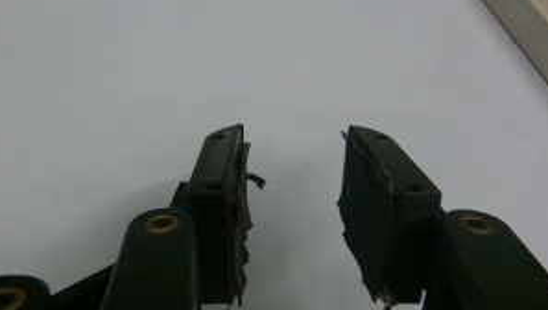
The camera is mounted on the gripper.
| farther of the spot at pixel (425,268) and the spot at pixel (15,220) | The spot at pixel (15,220). |
| the spot at pixel (375,189) z distance from camera | 8.5 cm. |
| depth at the spot at pixel (251,268) | 13.3 cm. |
| the spot at pixel (133,52) camera distance | 17.4 cm. |
| camera-to-spot at pixel (323,74) distance | 18.4 cm. |
